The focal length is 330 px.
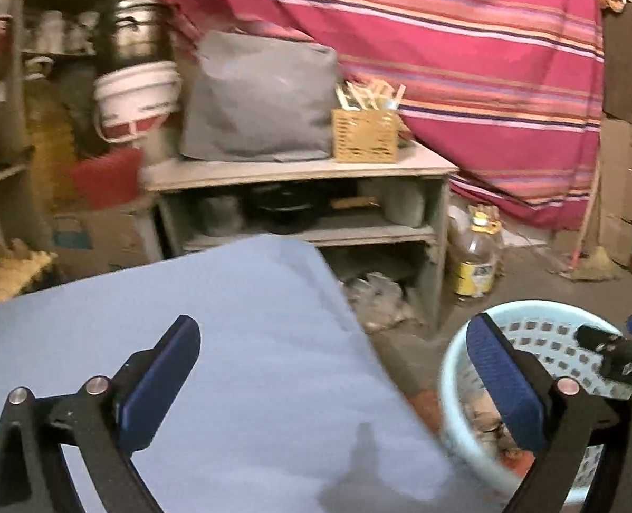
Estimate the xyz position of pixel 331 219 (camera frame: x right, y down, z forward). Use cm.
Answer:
(4.4, -11.0, 95.1)

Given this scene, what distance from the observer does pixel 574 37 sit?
2.588ft

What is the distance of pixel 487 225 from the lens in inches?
38.77

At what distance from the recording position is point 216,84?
74.8 centimetres

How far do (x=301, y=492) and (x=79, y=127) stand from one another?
4.049ft

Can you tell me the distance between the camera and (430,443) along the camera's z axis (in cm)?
22.4

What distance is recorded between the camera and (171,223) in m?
0.822

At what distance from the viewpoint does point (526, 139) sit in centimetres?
102.4

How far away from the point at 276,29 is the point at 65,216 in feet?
2.846

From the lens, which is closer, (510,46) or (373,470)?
(373,470)

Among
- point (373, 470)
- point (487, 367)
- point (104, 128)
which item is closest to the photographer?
point (487, 367)

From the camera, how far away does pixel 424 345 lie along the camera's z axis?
975 millimetres

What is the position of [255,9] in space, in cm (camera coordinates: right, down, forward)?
(-21.7, -81.6, 84.7)

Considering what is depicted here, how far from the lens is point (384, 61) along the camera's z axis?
35.80 inches

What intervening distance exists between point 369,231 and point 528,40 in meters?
0.985

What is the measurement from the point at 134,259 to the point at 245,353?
535mm

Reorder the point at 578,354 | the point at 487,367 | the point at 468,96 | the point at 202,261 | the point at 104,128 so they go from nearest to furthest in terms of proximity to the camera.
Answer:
the point at 487,367 < the point at 578,354 < the point at 202,261 < the point at 104,128 < the point at 468,96

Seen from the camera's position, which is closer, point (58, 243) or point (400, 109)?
point (58, 243)

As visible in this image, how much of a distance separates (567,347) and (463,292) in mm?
800

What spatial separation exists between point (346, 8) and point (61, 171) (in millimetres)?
1052

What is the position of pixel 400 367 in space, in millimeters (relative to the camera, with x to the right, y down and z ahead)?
(248, 338, 918)

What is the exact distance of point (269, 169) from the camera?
773 millimetres

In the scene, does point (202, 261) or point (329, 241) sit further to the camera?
point (329, 241)
